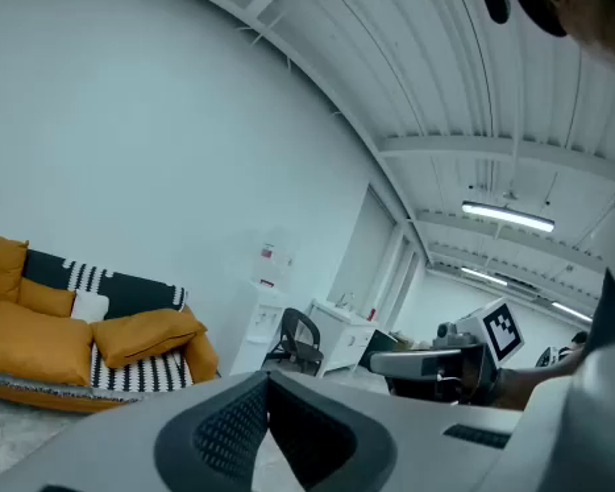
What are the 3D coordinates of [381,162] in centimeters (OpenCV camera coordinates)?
(97.3, -107.9, 255.8)

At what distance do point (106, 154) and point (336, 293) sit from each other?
9.625 ft

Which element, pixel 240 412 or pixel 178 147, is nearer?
pixel 240 412

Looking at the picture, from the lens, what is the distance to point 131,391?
0.470 meters

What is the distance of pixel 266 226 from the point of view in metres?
1.649

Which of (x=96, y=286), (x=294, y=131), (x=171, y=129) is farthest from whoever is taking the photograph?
(x=294, y=131)

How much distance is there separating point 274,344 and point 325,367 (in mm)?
624

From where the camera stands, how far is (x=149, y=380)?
1.870 ft

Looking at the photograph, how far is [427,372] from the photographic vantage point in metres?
0.176

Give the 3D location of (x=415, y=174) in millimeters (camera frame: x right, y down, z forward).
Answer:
(1602, -1057, 2848)

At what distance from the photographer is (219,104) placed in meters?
1.196

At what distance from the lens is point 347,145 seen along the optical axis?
2246 millimetres

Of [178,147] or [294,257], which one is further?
[294,257]

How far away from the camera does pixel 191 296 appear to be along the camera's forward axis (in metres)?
1.263

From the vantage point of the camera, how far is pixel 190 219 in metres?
1.192

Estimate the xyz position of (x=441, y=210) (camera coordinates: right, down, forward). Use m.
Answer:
(2.438, -0.680, 3.442)

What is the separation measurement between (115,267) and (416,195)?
13.412 ft

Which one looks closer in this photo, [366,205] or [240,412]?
[240,412]

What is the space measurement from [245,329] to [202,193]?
1.017 metres

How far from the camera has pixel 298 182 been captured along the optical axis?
1.820 m

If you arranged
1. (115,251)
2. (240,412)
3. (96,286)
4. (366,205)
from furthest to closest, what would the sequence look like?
(366,205), (115,251), (96,286), (240,412)

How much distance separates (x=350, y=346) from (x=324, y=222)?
4.864 feet

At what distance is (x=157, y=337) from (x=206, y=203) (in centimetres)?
92.6
